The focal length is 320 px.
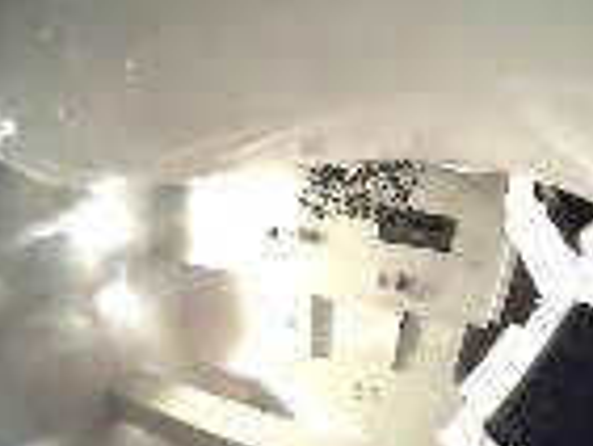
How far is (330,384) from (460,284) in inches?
70.35

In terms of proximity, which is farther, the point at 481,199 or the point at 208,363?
the point at 208,363

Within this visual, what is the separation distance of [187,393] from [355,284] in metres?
2.014

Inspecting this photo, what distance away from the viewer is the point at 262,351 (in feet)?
11.271

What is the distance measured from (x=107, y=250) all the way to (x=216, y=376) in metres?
1.979

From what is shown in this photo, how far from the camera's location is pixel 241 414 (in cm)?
266.3

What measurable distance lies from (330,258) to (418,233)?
2.678ft

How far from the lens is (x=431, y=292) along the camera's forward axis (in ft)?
8.418

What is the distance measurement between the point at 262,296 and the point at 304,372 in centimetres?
94.6

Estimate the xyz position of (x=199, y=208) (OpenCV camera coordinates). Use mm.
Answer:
(-965, -171, 3326)

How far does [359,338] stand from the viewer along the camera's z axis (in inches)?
120.61

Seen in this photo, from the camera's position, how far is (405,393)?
277.7 centimetres

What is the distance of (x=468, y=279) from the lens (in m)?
2.441

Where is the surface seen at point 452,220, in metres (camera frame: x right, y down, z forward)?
(1.277, -0.068, 2.507)

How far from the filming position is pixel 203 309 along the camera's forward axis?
144.92 inches

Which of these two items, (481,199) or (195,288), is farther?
(195,288)

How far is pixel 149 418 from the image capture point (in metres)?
2.762

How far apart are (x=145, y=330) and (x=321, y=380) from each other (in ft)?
6.594

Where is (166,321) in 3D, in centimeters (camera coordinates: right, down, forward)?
(-153.2, 103.0, 355.9)

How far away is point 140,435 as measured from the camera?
3.020 meters
